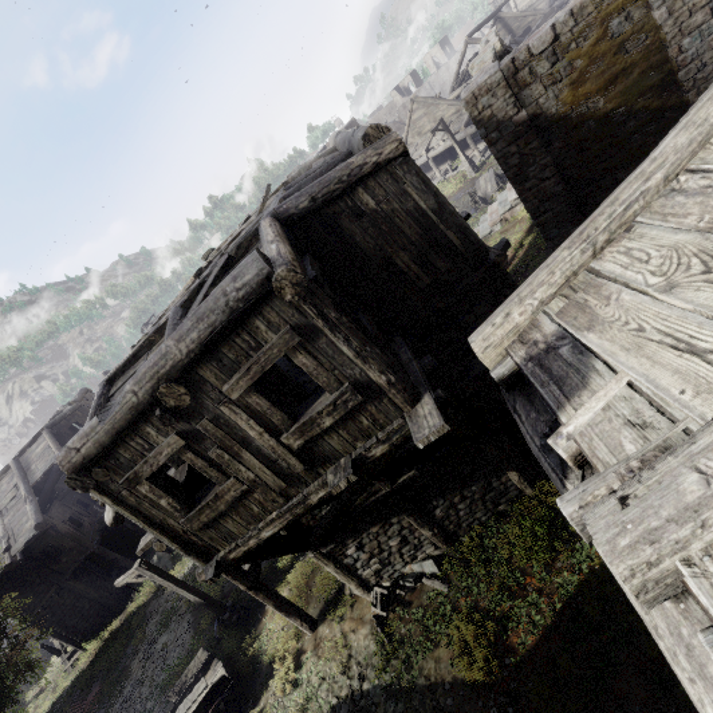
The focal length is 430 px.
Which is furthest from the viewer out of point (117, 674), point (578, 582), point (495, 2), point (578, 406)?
point (495, 2)

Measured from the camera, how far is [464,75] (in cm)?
4535

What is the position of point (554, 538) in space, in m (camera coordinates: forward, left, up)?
(8.54, -3.93, -3.65)

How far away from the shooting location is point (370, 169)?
7103 millimetres

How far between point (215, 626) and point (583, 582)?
13.2m

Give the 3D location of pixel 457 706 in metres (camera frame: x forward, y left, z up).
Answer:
(7.47, -1.82, -6.36)

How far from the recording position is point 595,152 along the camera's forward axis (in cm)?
1422

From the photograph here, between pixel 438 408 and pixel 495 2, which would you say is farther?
pixel 495 2

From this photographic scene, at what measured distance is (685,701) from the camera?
5465 millimetres

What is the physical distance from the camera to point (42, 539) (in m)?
21.7

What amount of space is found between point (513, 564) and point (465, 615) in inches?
57.3

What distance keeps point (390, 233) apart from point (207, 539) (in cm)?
608

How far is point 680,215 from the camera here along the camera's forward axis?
2916 millimetres

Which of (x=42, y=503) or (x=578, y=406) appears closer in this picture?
(x=578, y=406)

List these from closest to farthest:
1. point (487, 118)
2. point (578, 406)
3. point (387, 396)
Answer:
point (578, 406) → point (387, 396) → point (487, 118)

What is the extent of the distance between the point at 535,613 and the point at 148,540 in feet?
27.4

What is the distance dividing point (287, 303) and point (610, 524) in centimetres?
443

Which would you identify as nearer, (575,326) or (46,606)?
(575,326)

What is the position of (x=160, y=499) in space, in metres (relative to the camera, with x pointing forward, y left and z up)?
(6.50, 3.11, -2.26)

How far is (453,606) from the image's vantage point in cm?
912

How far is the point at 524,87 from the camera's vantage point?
1358 cm

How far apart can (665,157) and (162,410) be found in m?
5.94

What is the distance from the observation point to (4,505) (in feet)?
75.3
